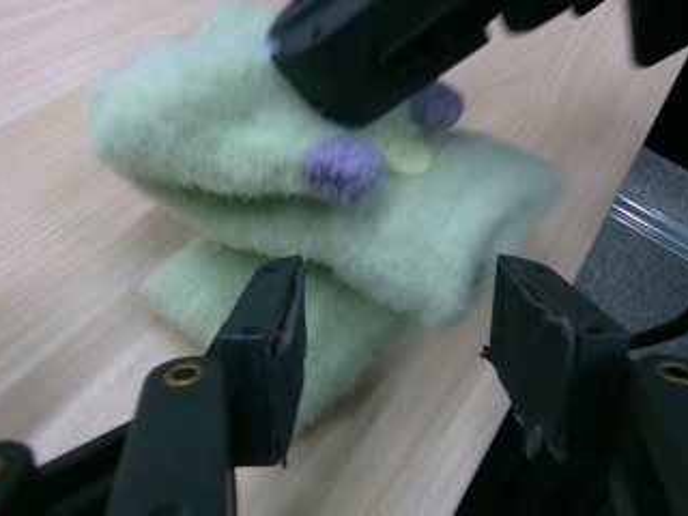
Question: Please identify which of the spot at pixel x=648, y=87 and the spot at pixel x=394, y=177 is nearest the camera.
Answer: The spot at pixel x=394, y=177 is closer.

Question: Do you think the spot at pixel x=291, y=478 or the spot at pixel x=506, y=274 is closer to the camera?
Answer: Should be the spot at pixel x=506, y=274.

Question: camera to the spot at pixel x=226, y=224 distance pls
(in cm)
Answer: The spot at pixel x=226, y=224 sits about 11.9 centimeters away.

